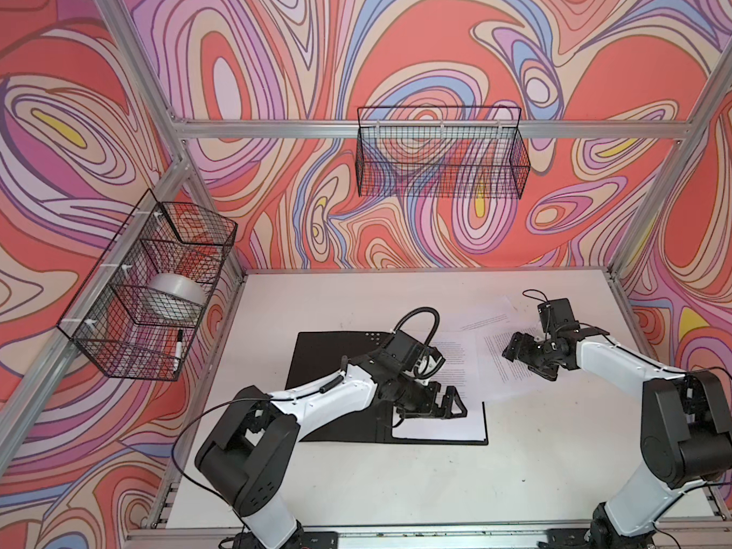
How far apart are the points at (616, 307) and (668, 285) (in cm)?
15.9
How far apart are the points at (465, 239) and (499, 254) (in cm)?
12.5
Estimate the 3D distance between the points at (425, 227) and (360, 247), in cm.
20.7
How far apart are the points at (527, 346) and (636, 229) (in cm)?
57.7
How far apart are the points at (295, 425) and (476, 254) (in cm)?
90.3
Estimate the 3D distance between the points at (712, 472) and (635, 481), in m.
0.120
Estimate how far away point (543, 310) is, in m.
0.807
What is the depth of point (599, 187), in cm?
107.9
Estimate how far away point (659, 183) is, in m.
1.036
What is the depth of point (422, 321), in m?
0.743
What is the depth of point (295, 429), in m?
0.462
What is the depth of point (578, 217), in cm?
115.8
